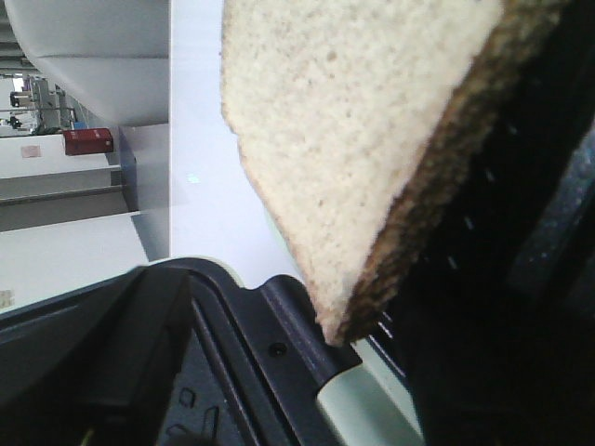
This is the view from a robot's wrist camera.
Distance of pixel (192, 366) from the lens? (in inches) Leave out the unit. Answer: 6.3
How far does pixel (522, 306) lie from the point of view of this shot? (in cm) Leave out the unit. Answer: 10.3
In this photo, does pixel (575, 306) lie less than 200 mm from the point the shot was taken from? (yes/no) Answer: Yes
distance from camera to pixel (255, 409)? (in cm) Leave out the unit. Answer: 14.5
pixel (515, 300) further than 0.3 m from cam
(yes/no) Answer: No
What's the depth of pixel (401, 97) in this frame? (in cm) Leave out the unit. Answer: 9.9
